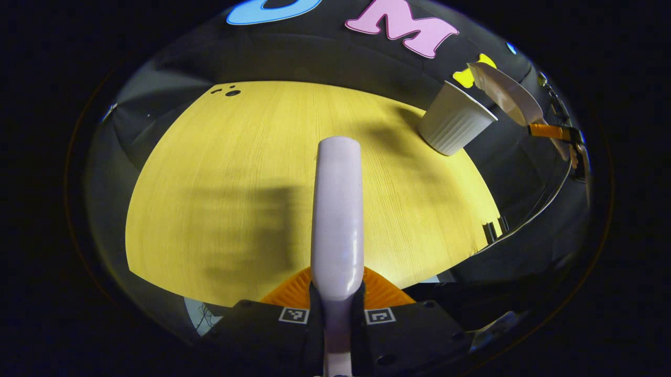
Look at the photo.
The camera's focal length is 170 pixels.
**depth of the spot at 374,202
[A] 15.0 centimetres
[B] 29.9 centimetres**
[B]

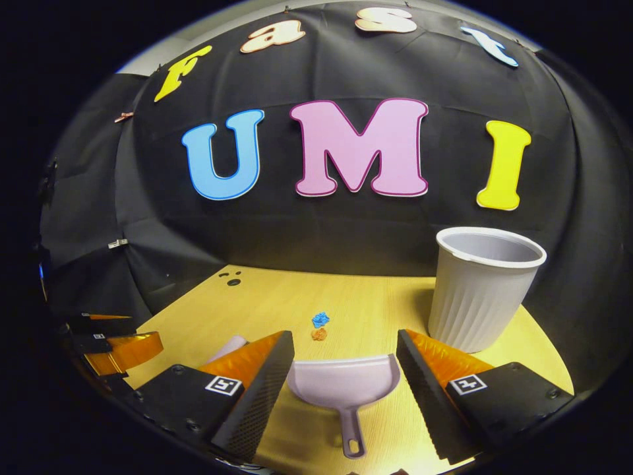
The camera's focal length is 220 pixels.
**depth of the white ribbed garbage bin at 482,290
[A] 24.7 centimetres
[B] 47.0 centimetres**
[A]

